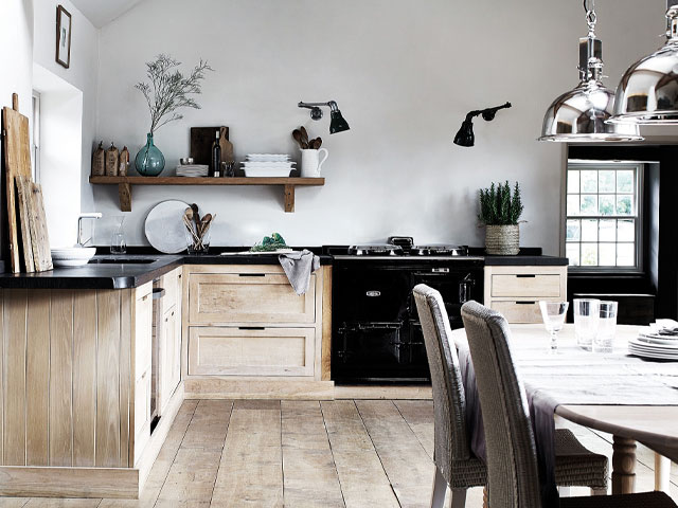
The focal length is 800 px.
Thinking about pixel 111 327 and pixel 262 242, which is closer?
pixel 111 327

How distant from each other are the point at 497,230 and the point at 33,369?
3.26m

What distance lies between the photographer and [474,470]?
2.43m

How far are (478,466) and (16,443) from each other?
1881mm

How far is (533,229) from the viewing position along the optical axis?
5.72m

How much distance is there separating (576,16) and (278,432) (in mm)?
3591

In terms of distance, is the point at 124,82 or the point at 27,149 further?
the point at 124,82

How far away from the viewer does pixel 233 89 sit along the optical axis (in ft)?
18.2

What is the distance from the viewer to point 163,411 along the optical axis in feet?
13.6

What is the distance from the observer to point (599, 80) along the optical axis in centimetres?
287

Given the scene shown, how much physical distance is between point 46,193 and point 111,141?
693 millimetres

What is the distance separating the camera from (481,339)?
1857 millimetres

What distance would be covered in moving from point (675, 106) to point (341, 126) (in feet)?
11.2

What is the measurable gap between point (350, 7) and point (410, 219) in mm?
1526

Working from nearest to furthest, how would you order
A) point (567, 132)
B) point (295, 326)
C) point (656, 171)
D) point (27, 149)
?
point (567, 132) → point (27, 149) → point (295, 326) → point (656, 171)

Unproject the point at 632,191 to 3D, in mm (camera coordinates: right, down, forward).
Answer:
(2282, -489, 6230)

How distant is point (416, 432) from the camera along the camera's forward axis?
14.0ft

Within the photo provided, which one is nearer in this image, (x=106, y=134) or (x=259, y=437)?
(x=259, y=437)

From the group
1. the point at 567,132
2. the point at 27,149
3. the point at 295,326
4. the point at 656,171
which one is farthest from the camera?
the point at 656,171

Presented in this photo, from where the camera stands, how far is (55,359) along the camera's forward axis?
320 cm

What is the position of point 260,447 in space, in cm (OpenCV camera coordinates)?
(-39, 95, 395)

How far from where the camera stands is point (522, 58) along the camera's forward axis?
18.5 ft

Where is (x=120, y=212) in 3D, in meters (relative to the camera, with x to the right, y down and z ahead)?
(-1.50, -0.29, 5.52)
